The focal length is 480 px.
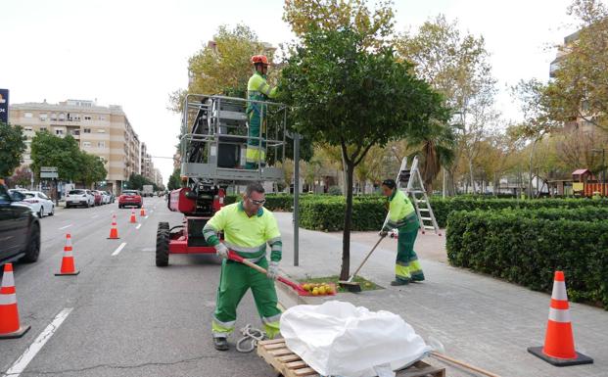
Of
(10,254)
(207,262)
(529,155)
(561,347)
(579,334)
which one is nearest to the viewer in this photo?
(561,347)

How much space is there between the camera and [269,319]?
185 inches

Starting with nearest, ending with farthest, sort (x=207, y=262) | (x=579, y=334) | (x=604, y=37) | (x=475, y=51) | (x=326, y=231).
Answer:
(x=579, y=334) → (x=207, y=262) → (x=604, y=37) → (x=326, y=231) → (x=475, y=51)

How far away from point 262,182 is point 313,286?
337 cm

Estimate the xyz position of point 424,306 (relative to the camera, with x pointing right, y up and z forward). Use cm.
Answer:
(158, -154, 624)

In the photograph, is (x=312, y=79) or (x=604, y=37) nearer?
(x=312, y=79)

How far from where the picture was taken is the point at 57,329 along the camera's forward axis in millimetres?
5402

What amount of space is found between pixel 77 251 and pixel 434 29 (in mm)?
19606

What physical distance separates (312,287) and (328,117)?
240cm

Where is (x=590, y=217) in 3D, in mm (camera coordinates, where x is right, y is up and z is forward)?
(5516, -565, 9164)

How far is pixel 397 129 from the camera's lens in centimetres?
720

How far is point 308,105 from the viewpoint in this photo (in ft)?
22.1

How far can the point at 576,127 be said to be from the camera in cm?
4075

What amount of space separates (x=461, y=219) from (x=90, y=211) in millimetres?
32326

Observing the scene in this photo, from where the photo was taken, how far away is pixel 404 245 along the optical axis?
7582 mm

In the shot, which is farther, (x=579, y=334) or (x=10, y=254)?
(x=10, y=254)

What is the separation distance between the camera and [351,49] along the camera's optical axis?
6527 millimetres

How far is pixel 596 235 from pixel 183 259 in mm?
8316

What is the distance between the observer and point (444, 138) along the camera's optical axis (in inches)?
962

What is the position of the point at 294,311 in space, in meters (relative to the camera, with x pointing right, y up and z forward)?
(-0.08, -1.00, 3.85)

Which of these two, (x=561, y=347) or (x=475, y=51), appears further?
(x=475, y=51)

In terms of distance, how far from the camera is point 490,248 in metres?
8.14

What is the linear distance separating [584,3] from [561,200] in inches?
319
